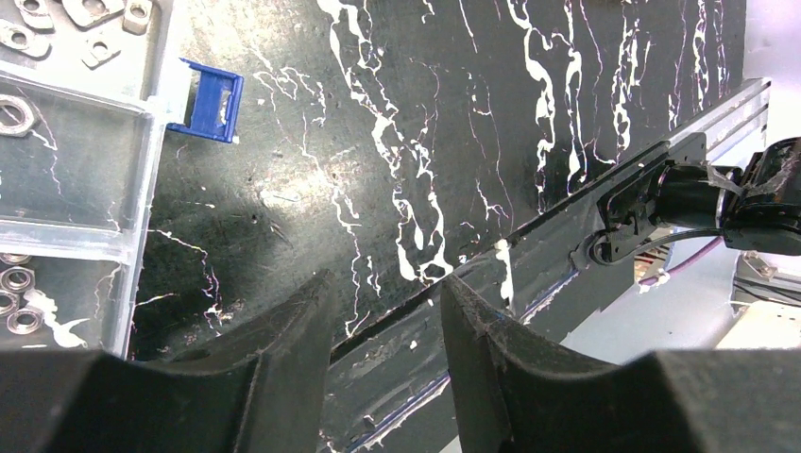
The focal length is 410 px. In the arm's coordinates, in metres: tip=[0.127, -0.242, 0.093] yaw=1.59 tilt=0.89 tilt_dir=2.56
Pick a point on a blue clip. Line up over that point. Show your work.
Blue clip: at (221, 82)
Where the gripper would land: (302, 241)
Offset right in the picture ≈ -0.042 m
Offset up in the picture ≈ 0.072 m
Picture right, in the arm's axes = (cos(yaw), sin(yaw)) = (cos(1.59), sin(1.59)) = (-0.019, 1.000)
Picture up, in the arm's axes = (-sin(yaw), cos(yaw)) = (-1.000, -0.019)
Move = offset right · picture right + offset up · picture up = -0.042 · (-0.019, 1.000) + 0.072 · (-1.000, -0.019) = (-0.071, -0.043) m
Target = tip + move = (0.127, -0.242) + (-0.071, -0.043) = (0.056, -0.285) m
Length of the move = √((-0.071)² + (-0.043)²) = 0.083 m
Lined up to begin with (within 0.02 m)? 0.083 ≥ 0.02, so no
